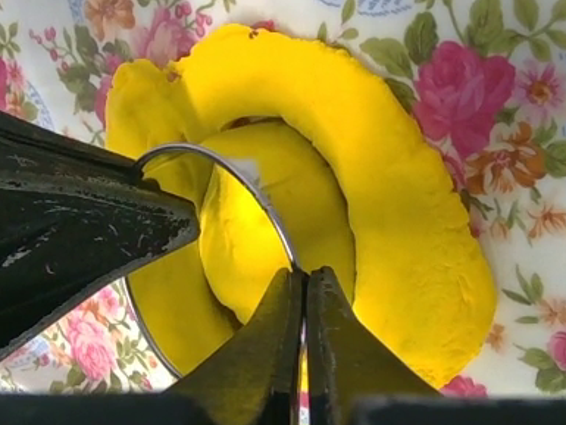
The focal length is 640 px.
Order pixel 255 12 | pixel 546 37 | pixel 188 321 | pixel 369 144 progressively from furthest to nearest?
pixel 188 321 → pixel 255 12 → pixel 369 144 → pixel 546 37

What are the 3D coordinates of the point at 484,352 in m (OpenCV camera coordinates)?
(0.050, 0.035, 0.157)

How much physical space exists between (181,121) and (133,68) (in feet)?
0.081

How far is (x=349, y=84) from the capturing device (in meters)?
0.154

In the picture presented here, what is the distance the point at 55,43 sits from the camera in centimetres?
23.1

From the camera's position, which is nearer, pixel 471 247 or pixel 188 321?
pixel 471 247

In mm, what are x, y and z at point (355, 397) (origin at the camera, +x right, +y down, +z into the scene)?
(9, 22, 76)

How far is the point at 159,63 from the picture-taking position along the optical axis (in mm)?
200

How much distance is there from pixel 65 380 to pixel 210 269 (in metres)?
0.142

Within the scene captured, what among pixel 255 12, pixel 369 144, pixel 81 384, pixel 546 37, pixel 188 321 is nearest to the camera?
pixel 546 37

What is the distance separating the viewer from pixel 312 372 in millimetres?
88

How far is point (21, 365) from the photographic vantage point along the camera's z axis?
0.320 meters

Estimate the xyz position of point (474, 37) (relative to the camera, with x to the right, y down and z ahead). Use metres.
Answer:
(0.042, -0.038, 0.137)

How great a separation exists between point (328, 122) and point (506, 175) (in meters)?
0.044

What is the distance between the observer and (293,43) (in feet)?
0.534

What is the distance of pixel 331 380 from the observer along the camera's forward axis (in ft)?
0.269

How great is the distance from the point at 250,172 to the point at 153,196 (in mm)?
30

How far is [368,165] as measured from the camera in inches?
5.94

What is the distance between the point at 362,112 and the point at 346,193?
0.066ft

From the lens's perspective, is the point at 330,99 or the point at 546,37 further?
the point at 330,99

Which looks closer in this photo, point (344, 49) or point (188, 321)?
point (344, 49)

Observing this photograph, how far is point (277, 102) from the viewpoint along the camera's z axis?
0.542ft

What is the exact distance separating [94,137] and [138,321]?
3.01 inches
